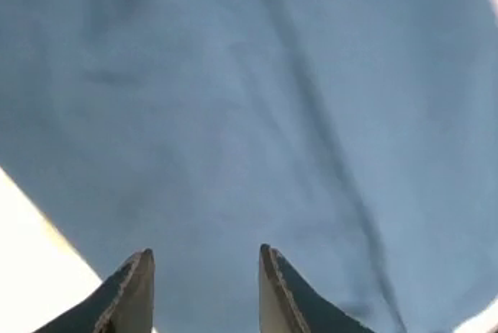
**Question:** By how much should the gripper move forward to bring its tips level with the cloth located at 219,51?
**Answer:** Roughly 127 millimetres.

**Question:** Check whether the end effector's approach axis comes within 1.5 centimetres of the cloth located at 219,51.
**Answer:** Nope

